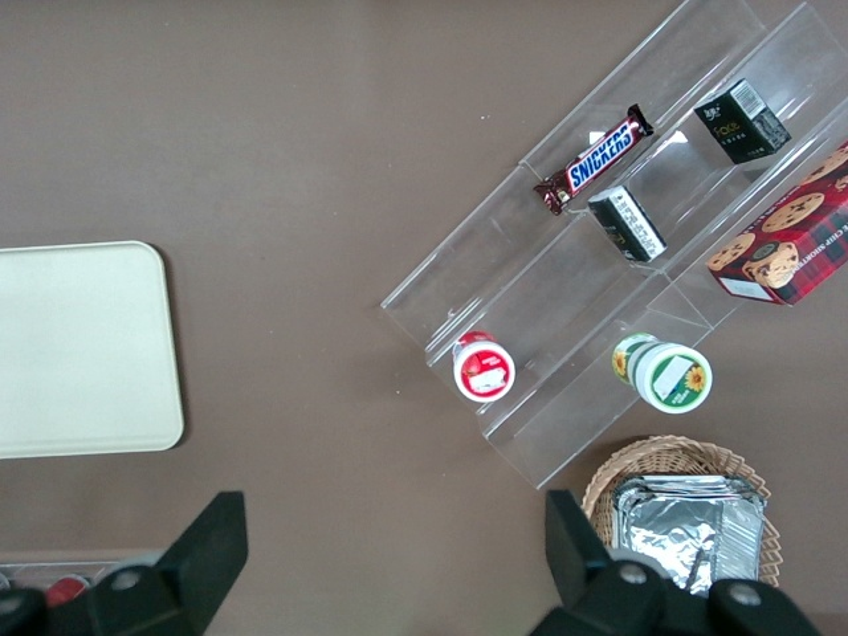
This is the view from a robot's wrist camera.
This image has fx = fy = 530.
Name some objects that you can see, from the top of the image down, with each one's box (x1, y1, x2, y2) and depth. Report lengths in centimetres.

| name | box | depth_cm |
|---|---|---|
| clear plastic tray | [383, 0, 848, 486] | 62.2 |
| chocolate bar | [534, 105, 653, 215] | 51.1 |
| chocolate bar | [588, 187, 666, 262] | 43.2 |
| white red round container | [453, 331, 515, 403] | 43.2 |
| white green round container | [612, 333, 713, 413] | 38.9 |
| round wicker basket | [582, 436, 783, 587] | 63.6 |

